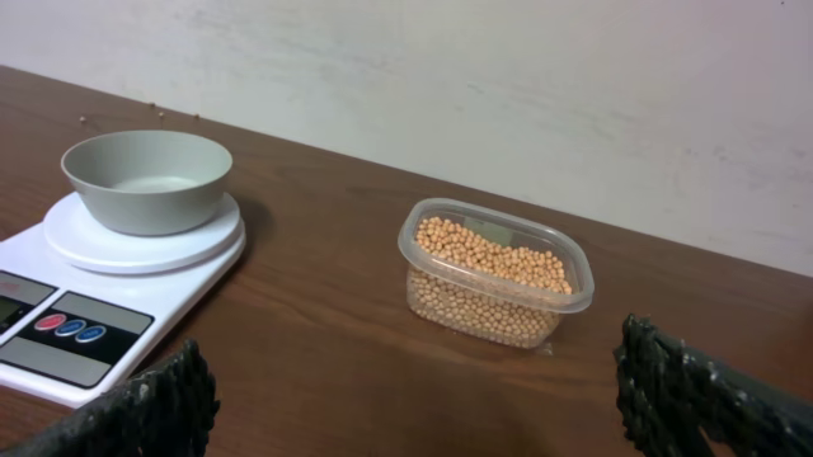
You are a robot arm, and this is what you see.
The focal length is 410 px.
- the scale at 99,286 camera range: 28.6 cm
- end effector to the bowl at 145,173 axial: 28.9 cm
- fingertip-to-bowl at 145,173 lateral offset: 23.9 cm to the left
- sideways move to the scale: 21.3 cm to the left
